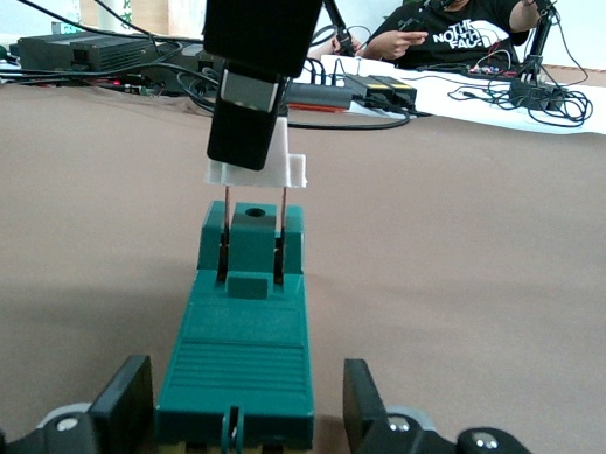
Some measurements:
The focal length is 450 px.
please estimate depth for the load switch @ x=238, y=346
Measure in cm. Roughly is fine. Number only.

14

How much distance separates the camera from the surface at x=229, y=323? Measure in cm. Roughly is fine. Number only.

15

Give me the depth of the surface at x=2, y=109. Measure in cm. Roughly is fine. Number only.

48

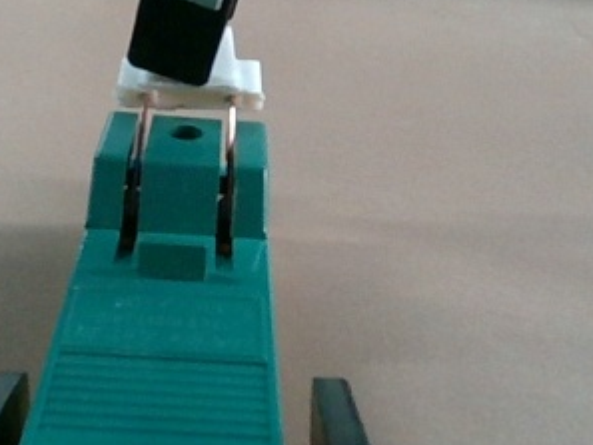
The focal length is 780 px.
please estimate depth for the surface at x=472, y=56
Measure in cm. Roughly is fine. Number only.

42

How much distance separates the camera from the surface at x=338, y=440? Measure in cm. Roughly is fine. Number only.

13

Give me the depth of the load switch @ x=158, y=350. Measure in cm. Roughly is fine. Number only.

15

